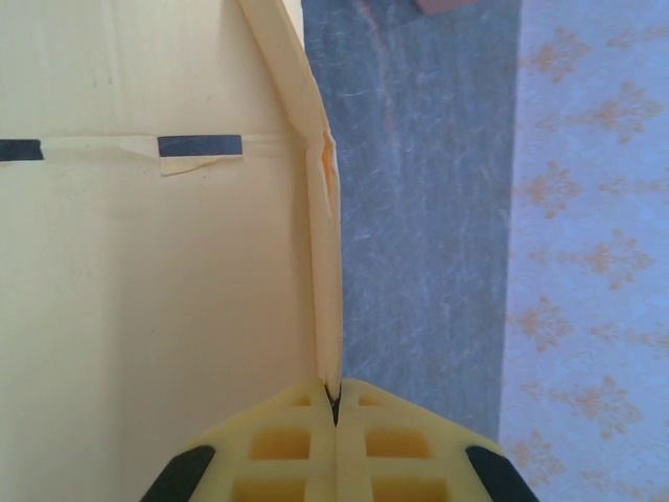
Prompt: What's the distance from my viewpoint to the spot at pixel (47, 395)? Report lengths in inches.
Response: Its depth is about 4.3 in.

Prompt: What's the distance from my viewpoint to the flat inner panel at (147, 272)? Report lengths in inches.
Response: Its depth is about 4.9 in.

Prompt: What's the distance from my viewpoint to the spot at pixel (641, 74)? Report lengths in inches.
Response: Its depth is about 15.1 in.

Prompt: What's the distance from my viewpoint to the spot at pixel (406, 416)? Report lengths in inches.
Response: Its depth is about 2.9 in.

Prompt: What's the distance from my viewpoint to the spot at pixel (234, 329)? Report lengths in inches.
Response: Its depth is about 5.4 in.

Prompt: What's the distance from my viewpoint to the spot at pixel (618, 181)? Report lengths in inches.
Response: Its depth is about 15.5 in.

